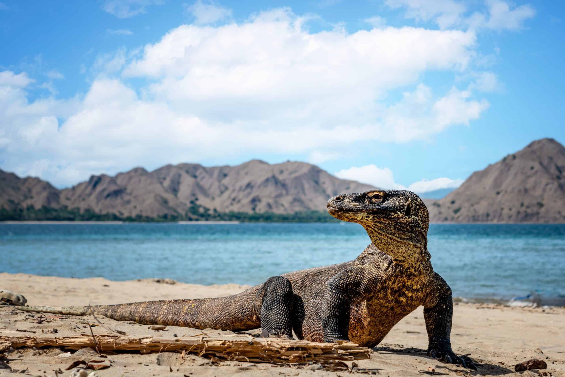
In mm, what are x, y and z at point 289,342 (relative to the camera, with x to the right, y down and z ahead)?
(60, 1371, 3996)

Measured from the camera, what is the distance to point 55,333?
510cm

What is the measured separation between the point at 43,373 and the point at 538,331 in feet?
30.0

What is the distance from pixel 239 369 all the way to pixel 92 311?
3.80 metres

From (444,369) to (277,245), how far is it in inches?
1824

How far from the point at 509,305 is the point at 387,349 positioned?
9.96 meters

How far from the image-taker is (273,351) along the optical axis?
392cm

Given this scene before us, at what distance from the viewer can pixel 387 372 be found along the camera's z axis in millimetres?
4000

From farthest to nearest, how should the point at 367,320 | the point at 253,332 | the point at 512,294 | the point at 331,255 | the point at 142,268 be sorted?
the point at 331,255, the point at 142,268, the point at 512,294, the point at 253,332, the point at 367,320

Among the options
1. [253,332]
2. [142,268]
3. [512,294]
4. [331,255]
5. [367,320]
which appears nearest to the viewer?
[367,320]

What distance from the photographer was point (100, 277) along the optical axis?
17.6 m

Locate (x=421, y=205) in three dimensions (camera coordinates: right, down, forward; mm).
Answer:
(1295, 160, 4172)

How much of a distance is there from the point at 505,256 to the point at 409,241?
32.4 meters

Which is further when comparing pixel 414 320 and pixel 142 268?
pixel 142 268

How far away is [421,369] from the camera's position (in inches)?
171

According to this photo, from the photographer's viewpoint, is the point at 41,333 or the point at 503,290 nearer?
the point at 41,333

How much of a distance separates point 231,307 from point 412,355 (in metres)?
2.24

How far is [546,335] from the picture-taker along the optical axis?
8734 millimetres

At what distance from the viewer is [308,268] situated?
17.8 feet

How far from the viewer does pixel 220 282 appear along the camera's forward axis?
1973 cm

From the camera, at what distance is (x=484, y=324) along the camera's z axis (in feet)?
31.9

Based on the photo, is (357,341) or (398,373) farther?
(357,341)

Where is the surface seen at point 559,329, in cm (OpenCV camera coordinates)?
(581, 296, 941)
